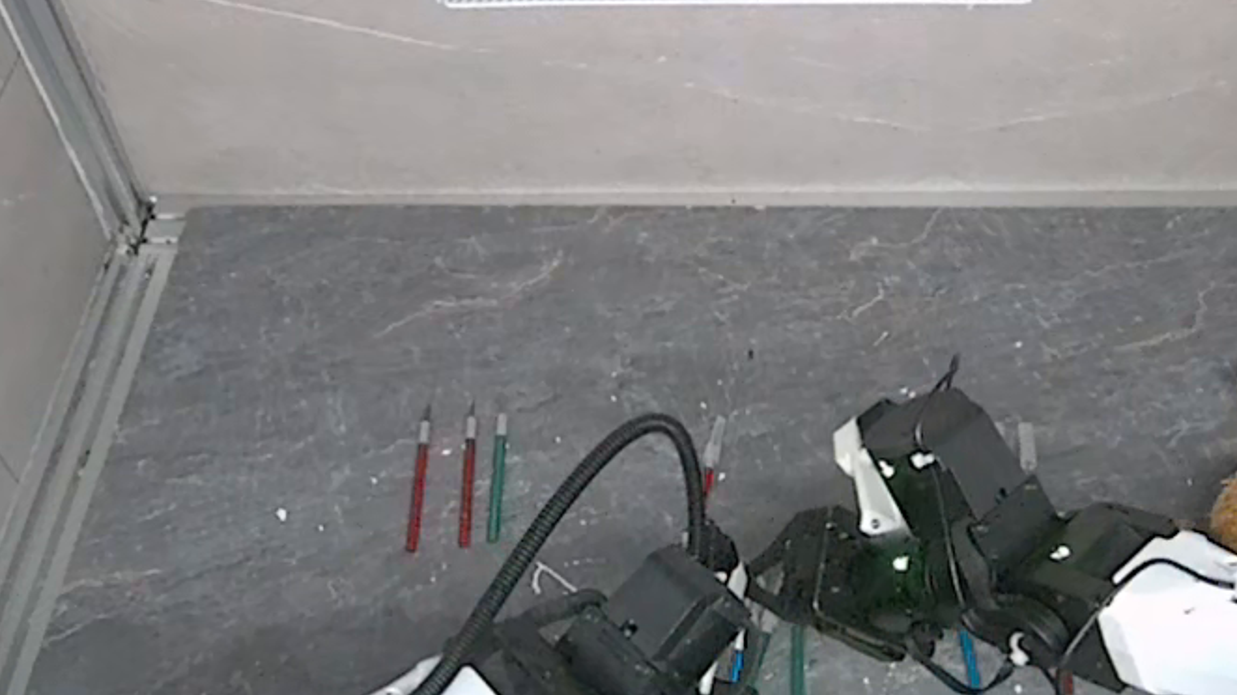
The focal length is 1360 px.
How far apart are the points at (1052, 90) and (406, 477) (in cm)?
63.4
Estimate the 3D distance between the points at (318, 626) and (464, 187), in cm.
45.0
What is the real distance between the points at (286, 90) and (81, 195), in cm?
22.5
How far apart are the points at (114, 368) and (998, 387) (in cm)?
73.8
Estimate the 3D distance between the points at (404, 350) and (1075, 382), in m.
0.55
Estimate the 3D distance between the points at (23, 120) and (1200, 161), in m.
1.02
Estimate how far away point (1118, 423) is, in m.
1.09
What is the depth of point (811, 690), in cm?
93.7
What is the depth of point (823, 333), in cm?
114.4
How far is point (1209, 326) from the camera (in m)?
1.15
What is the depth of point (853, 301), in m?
1.17
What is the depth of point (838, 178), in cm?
124.7
